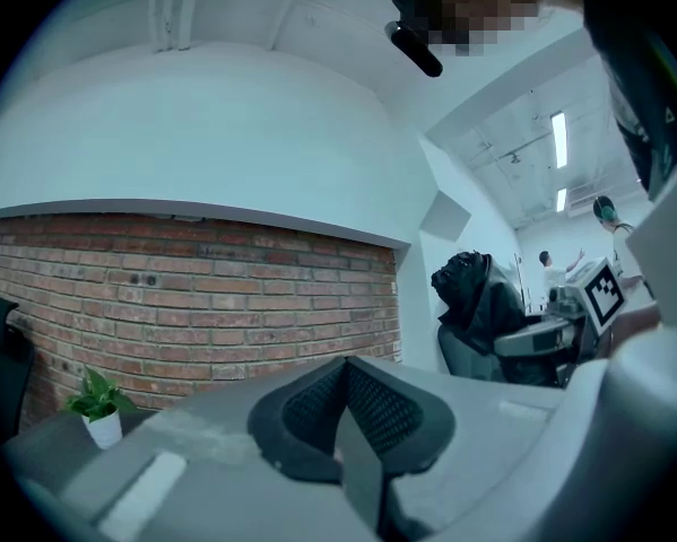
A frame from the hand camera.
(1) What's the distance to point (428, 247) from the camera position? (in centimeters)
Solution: Looks like 77.3 centimeters.
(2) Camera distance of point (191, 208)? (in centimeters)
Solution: Somewhere near 41.3 centimeters.
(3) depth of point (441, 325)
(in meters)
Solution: The camera is 0.658 meters from point (441, 325).
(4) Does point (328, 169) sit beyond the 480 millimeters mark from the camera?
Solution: yes
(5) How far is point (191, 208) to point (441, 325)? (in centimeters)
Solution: 103.1 centimeters
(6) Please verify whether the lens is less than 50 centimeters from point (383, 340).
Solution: no
